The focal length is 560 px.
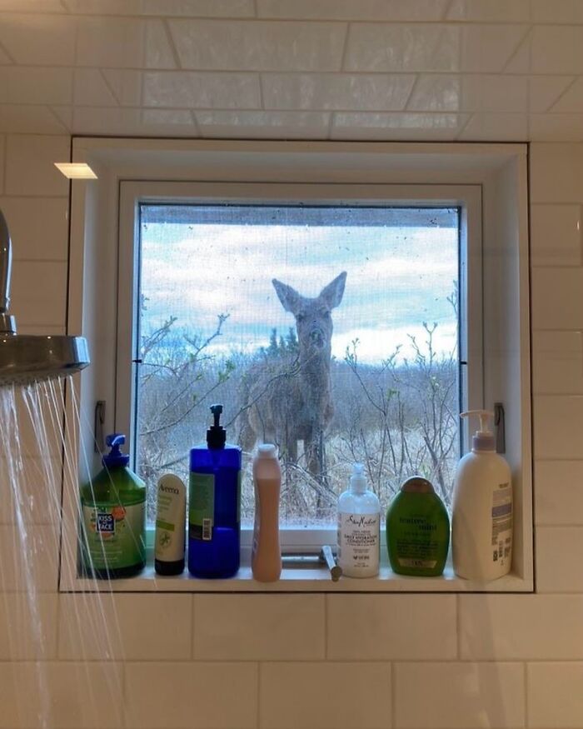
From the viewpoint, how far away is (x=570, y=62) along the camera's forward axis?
71 centimetres

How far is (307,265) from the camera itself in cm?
107

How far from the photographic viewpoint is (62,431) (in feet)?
3.01

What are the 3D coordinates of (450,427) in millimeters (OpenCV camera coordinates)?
(301, 120, 1059)

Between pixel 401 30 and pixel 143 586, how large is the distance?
87 cm

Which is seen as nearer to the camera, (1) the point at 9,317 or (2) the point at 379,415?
(1) the point at 9,317

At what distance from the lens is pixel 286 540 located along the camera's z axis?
1035 millimetres

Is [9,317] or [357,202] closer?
[9,317]

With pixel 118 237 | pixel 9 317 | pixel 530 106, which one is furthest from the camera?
pixel 118 237

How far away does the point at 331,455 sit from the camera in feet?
3.43

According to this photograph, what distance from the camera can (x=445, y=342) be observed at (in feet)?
3.51

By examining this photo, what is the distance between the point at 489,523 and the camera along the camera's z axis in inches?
35.8

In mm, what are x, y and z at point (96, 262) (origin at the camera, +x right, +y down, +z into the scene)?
(-350, -184, 1005)

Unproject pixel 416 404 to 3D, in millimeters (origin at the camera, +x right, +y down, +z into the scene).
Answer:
(237, 76, 1059)

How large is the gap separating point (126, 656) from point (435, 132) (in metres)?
0.99

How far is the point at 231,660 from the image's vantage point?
90 cm

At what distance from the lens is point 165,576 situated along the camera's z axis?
3.03ft

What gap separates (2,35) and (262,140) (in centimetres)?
41

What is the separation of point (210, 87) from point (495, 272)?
60 centimetres

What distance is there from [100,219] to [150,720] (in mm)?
850

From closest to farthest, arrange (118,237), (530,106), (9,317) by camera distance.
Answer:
1. (9,317)
2. (530,106)
3. (118,237)

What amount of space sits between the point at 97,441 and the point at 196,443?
177 mm

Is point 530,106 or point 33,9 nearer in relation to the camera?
point 33,9
